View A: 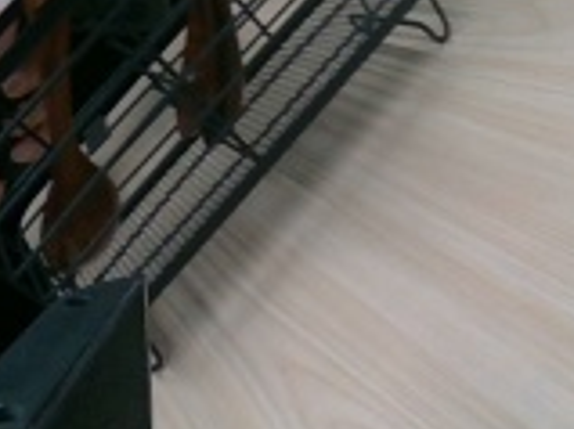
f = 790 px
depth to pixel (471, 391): 22.4 centimeters
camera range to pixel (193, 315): 34.9 centimeters
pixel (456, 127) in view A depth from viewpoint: 30.8 centimeters
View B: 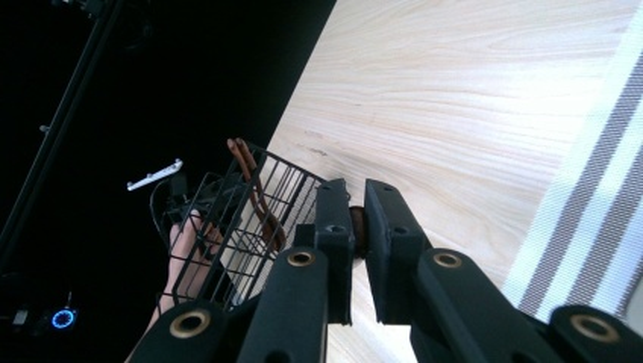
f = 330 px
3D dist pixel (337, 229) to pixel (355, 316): 28.7 centimeters
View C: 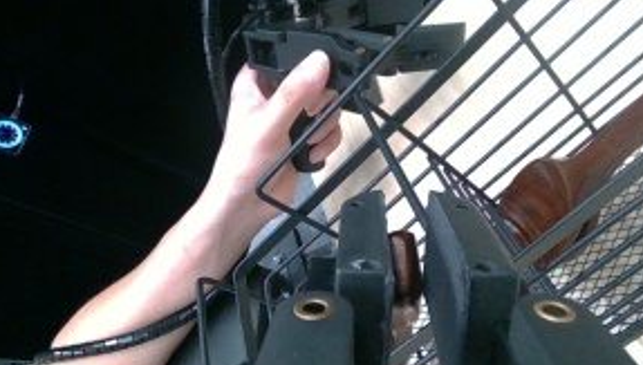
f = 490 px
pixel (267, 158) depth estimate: 30.2 centimeters
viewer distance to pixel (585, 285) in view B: 20.4 centimeters
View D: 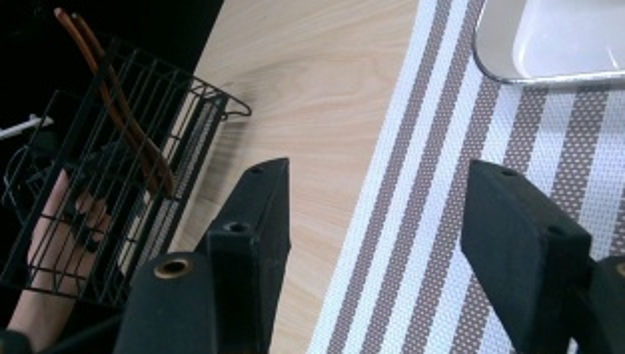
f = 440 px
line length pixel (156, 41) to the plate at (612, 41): 119.2 centimeters
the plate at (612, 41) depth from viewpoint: 14.5 centimeters
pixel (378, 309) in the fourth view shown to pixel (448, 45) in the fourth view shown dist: 13.6 centimeters
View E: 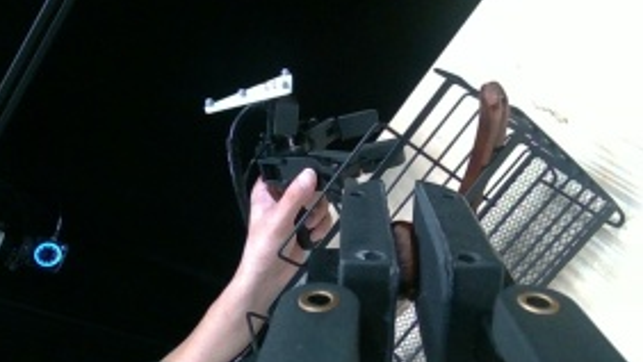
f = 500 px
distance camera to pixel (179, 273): 136.2 centimeters
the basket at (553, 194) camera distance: 34.8 centimeters
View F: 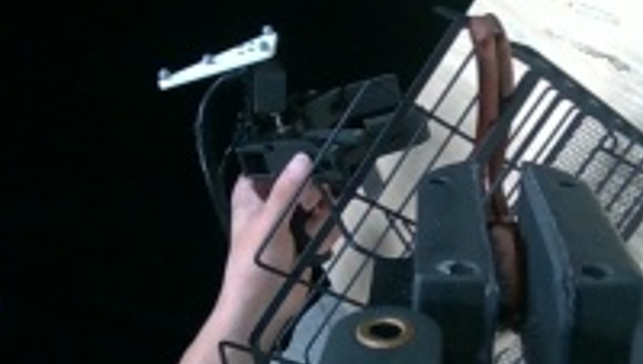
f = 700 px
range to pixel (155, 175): 123.1 centimeters
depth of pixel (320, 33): 115.1 centimeters
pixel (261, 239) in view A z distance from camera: 35.0 centimeters
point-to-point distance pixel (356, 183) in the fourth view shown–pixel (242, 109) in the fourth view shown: 23.0 centimeters
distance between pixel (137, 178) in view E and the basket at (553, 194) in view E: 101.1 centimeters
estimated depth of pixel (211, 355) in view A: 32.1 centimeters
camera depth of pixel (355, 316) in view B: 33.5 centimeters
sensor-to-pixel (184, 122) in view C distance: 115.1 centimeters
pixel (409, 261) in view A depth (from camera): 27.8 centimeters
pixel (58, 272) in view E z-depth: 118.6 centimeters
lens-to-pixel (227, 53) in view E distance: 105.5 centimeters
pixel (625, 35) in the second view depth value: 23.7 centimeters
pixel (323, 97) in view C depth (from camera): 29.5 centimeters
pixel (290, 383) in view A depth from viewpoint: 27.8 centimeters
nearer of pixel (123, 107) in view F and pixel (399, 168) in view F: Pixel (399, 168) in view F
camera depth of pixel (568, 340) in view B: 4.9 centimeters
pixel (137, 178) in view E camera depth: 117.0 centimeters
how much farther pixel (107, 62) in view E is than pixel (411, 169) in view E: 50.5 centimeters
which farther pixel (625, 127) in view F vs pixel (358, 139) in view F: Pixel (358, 139) in view F
